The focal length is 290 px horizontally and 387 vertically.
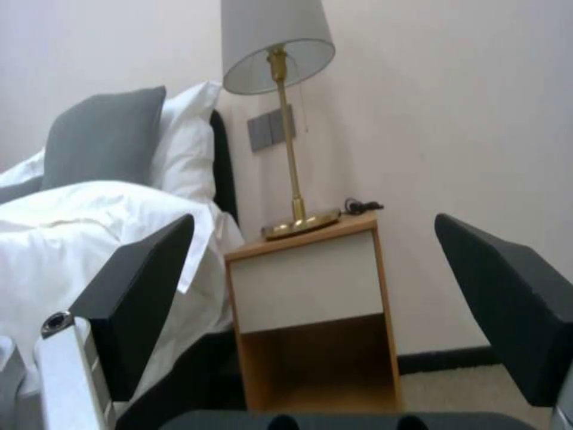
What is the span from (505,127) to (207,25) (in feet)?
3.461

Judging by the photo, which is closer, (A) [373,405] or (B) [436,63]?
(A) [373,405]

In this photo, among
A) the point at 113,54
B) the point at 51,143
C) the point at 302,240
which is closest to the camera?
the point at 302,240

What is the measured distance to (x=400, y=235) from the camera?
95.9 cm

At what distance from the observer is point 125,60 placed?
123.7 centimetres

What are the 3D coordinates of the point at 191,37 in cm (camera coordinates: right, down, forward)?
(-37.7, -53.4, 114.7)

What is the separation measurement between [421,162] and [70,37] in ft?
5.004

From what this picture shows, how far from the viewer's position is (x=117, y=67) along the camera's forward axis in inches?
49.25

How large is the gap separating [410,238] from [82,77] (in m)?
1.463

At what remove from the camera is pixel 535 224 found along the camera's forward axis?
85.5 centimetres

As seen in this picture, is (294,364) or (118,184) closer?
(118,184)

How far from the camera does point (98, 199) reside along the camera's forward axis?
1.828ft

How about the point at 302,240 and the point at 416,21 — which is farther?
the point at 416,21

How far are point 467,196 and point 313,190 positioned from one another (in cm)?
48.3

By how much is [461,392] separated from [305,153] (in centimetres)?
72.5

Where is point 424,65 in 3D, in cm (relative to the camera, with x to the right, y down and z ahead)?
(42.8, -35.9, 91.2)

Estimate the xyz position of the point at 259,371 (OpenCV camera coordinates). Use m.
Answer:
(-0.081, 0.330, 0.844)

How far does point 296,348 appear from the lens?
3.411ft

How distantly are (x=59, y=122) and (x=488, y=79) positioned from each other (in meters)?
1.275

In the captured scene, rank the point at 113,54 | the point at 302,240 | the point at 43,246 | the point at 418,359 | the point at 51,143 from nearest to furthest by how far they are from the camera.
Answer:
the point at 43,246
the point at 302,240
the point at 51,143
the point at 418,359
the point at 113,54

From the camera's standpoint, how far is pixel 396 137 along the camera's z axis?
0.947m

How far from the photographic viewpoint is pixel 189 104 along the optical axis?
3.183ft

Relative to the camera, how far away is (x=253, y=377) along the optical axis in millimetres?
803
